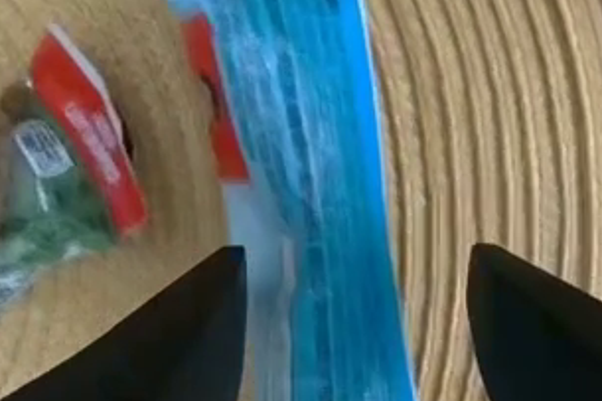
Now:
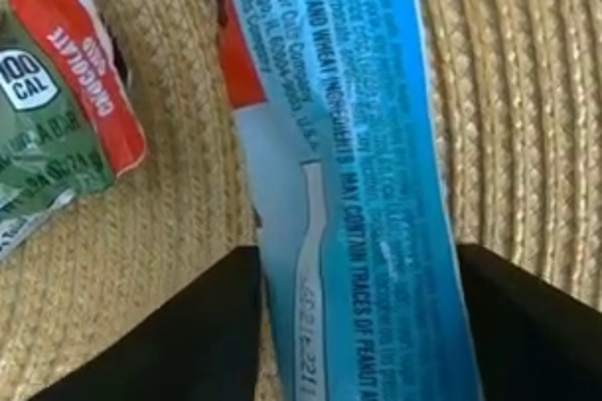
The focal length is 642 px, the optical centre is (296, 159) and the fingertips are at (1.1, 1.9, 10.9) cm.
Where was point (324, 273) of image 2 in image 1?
[294, 329]
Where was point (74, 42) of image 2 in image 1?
[88, 120]
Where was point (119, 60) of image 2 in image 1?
[127, 139]
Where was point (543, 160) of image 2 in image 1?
[479, 230]
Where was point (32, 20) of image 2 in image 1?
[52, 100]
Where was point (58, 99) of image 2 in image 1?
[73, 169]
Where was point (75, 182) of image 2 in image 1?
[84, 240]
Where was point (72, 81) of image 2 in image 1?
[85, 154]
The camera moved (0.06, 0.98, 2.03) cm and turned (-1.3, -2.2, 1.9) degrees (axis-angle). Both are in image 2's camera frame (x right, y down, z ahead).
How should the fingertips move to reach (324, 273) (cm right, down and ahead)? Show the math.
Match in image 1: (294, 329)
Lens distortion: small
Corrected for the turn = (294, 329) rotated by (1.3, 2.2, -1.9) degrees = (324, 313)
Parallax in y = 313 - 273 = 40 px
Pixels from centre = 313 - 159 = 154 px
Depth = (focal length · move down - pixels from centre · move ahead) / parallax = (642 · 0.98 - 154 · 2.03) / 40 = (629.16 - 312.62) / 40 = 316.54 / 40 = 7.9 cm
Right of the camera = (x - centre x) · depth / focal length = (324 - 296) · 7.9 / 642 = 0.3 cm
Down from the camera = (y - centre y) · depth / focal length = (273 - 159) · 7.9 / 642 = 1.4 cm
From the fingertips = (right, down, depth) - fingertips = (0.3, 1.4, 7.9) - (1.1, 1.9, 10.9) = (-0.8, -0.5, -3.0) cm
If I closed now, would that point be between the fingertips? maybe
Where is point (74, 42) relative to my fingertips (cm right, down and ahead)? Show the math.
Match in image 1: (88, 120)
Lens distortion: small
Corrected for the turn = (88, 120) rotated by (1.3, 2.2, -1.9) degrees = (113, 112)
Parallax in y = 112 - 42 = 70 px
Pixels from centre = 112 - 159 = -47 px
Depth = (focal length · move down - pixels from centre · move ahead) / parallax = (642 · 0.98 - (-47) · 2.03) / 70 = (629.16 - (-95.41)) / 70 = 724.57 / 70 = 10.4 cm
Right of the camera = (x - centre x) · depth / focal length = (74 - 296) · 10.4 / 642 = -3.6 cm
Down from the camera = (y - centre y) · depth / focal length = (42 - 159) · 10.4 / 642 = -1.9 cm
From the fingertips = (right, down, depth) - fingertips = (-3.6, -1.9, 10.4) - (1.1, 1.9, 10.9) = (-4.7, -3.8, -0.5) cm
If I closed now, would that point be between the fingertips? no
